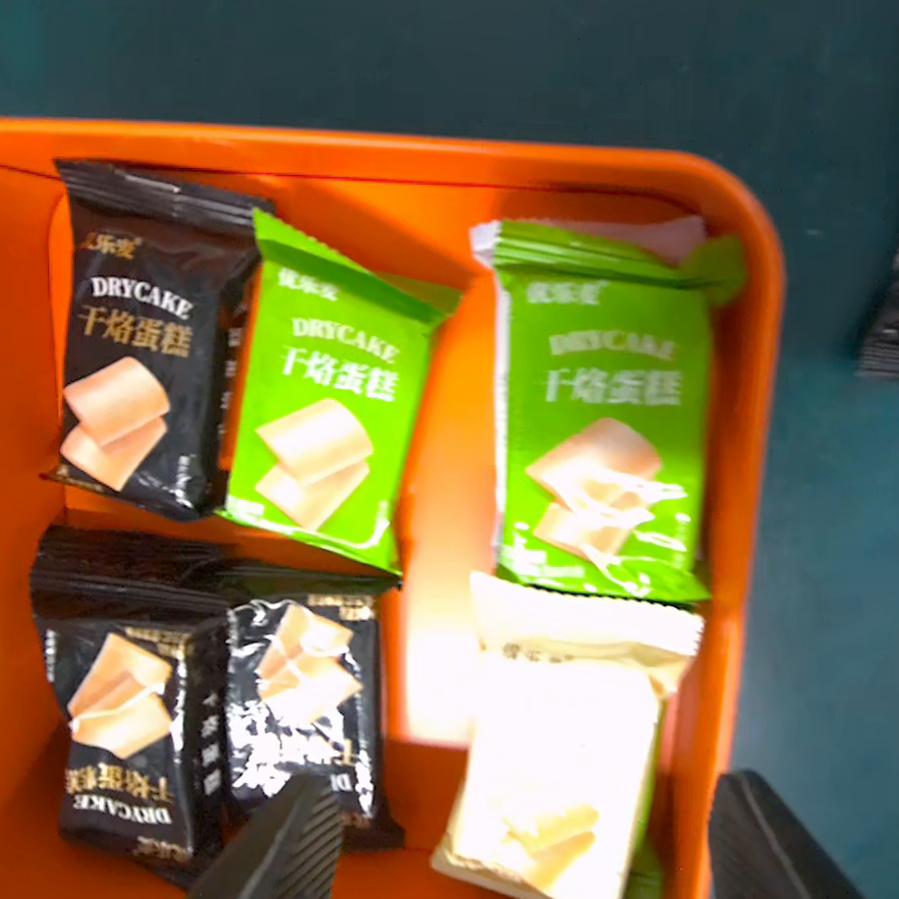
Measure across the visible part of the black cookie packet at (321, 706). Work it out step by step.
Physical span ≈ 4.5 cm
Endpoints: (225, 708), (385, 705)
Apparent span = √((385 - 225)² + (708 - 705)²) = 160 px
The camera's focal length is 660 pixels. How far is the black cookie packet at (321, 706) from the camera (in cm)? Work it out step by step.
Distance from the camera = focal length · physical span / apparent span = 660 · 4.5 / 160 = 18.6 cm
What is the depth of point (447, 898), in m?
0.196
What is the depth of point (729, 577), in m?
0.136
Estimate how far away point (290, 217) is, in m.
0.175
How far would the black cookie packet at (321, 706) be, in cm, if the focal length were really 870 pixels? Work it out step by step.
Distance from the camera = focal length · physical span / apparent span = 870 · 4.5 / 160 = 24.5 cm
